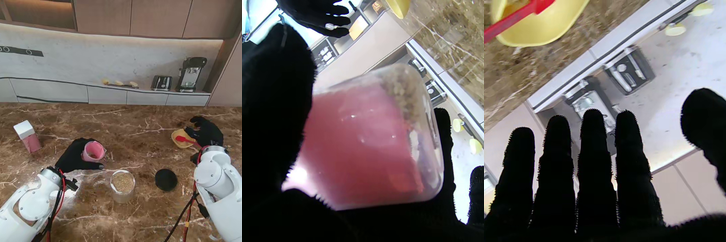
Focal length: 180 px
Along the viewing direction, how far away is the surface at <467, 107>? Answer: approx. 581 millimeters
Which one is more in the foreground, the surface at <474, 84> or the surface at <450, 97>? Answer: the surface at <474, 84>
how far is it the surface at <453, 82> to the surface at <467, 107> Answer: approx. 104 millimeters
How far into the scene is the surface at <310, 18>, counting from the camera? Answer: approx. 356 millimeters
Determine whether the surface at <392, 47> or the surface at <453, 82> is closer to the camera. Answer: the surface at <453, 82>
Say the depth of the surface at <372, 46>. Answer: approx. 847 millimeters
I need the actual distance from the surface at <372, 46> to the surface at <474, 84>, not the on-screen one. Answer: approx. 565 millimeters
